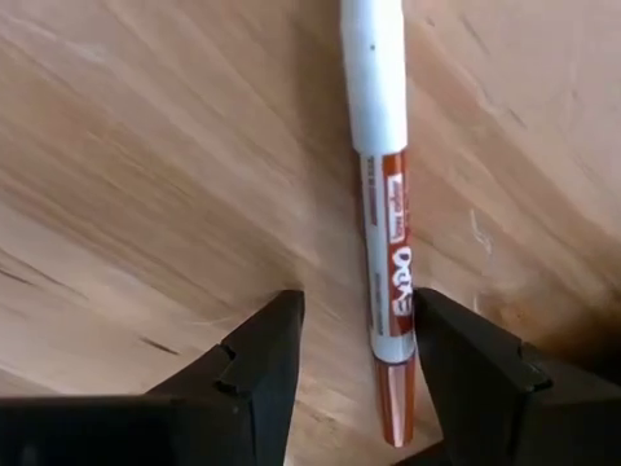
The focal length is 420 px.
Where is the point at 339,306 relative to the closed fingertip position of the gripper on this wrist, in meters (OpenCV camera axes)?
(-0.005, 0.001, 0.006)

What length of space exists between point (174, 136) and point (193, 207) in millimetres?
17

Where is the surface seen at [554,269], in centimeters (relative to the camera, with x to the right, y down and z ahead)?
(6.6, 1.0, 11.1)

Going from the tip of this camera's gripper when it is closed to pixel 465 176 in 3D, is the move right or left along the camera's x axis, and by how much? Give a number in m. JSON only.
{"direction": "right", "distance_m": 0.021}

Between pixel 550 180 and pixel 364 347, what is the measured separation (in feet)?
0.23

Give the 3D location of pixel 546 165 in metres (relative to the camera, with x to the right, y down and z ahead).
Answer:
(0.053, -0.015, 0.092)

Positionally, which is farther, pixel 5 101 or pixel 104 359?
pixel 104 359

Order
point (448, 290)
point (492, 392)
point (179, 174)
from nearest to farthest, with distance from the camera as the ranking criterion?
point (492, 392) < point (179, 174) < point (448, 290)

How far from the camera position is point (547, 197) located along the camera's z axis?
0.10m

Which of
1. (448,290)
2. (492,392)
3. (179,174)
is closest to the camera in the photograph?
(492,392)

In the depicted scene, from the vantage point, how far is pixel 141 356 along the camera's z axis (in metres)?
0.12

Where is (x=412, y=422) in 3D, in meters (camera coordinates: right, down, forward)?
(0.032, 0.060, 0.131)

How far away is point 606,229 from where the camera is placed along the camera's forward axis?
0.10m

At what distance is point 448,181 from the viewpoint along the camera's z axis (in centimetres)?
9.4

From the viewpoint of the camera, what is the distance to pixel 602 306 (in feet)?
0.40

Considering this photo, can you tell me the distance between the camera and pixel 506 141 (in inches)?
3.47

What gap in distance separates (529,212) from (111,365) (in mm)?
123

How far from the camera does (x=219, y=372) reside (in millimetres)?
64

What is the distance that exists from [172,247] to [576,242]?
0.10 metres

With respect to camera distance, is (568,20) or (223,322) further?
(223,322)

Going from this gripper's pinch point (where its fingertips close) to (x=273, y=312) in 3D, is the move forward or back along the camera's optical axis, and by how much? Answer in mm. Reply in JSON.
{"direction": "back", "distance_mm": 19}

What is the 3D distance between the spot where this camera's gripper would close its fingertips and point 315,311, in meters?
0.01

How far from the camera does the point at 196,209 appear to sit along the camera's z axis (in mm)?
95

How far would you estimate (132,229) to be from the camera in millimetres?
97

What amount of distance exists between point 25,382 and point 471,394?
0.13 metres

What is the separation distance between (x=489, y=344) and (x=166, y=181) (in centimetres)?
7.2

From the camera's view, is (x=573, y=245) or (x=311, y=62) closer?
(x=311, y=62)
